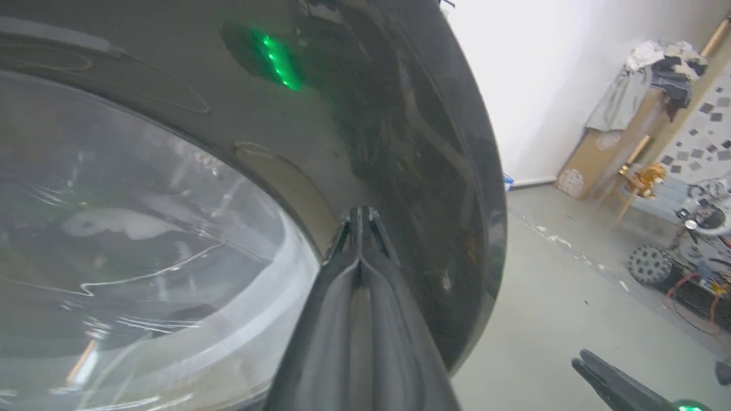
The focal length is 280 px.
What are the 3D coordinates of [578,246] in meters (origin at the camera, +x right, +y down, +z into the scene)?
(1.372, 0.301, 1.745)

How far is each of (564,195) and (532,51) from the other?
1.68 metres

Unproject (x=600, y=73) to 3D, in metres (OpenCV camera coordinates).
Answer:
(1.732, -0.918, 1.960)

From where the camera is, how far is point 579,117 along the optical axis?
221.7 centimetres

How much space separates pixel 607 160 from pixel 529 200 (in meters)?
0.89

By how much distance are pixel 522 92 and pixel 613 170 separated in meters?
1.58

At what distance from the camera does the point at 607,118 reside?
223.2 centimetres

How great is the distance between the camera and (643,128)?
222.2 cm

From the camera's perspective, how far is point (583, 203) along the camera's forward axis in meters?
2.54

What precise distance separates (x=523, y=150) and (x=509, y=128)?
0.39 metres

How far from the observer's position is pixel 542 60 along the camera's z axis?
1.56 metres

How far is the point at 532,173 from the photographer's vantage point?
2412mm

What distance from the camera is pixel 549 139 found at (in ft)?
7.18

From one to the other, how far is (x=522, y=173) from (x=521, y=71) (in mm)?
1022

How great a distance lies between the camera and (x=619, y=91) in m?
2.14

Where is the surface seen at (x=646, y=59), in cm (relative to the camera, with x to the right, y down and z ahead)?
(215.1, -106.5, 198.9)

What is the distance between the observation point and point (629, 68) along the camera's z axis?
6.821 ft

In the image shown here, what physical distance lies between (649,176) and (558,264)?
170.1 cm
